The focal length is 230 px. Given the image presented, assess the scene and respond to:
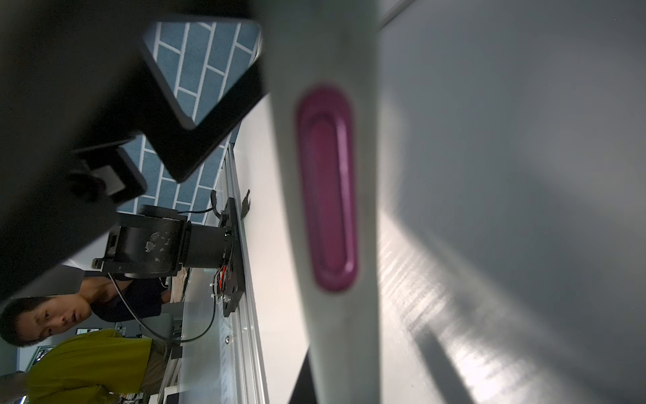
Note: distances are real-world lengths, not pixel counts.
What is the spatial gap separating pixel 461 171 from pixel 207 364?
1.536ft

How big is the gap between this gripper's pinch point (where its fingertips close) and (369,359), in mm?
23

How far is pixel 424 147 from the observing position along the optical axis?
11.4 cm

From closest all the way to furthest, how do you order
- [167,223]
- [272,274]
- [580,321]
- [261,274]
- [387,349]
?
[580,321], [387,349], [272,274], [261,274], [167,223]

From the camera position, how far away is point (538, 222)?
7.5cm

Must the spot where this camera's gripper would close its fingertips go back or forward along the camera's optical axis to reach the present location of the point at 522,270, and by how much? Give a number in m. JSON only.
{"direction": "back", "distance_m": 0.019}

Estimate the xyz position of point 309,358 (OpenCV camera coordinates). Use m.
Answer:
(-0.005, 0.045, 0.074)

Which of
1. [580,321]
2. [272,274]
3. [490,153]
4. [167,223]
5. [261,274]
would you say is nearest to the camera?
[580,321]

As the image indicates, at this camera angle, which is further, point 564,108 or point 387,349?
point 387,349

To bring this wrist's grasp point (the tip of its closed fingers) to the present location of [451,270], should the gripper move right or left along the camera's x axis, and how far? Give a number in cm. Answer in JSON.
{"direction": "right", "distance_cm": 5.2}

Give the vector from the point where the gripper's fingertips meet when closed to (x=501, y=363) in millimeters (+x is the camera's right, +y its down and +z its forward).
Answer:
(59, -2, -18)

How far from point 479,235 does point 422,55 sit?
0.094 m

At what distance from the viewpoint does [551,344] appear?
0.068 meters

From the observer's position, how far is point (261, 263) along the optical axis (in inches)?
10.71

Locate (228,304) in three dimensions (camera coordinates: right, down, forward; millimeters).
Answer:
(-134, 123, 313)

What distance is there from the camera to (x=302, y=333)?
0.177 meters

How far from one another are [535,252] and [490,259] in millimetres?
13

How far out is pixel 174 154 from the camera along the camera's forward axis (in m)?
0.087

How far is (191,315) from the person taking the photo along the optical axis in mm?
603

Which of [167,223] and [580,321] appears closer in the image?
[580,321]

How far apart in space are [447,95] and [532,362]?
4.03 inches

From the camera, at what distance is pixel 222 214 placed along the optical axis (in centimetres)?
40.7

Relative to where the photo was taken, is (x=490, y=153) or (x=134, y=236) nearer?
(x=490, y=153)

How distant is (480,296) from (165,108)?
0.434 feet

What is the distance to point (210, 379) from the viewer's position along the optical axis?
35.8cm

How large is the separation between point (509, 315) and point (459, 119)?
0.076m

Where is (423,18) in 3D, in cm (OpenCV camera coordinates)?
(5.4, -9.9, 12.6)
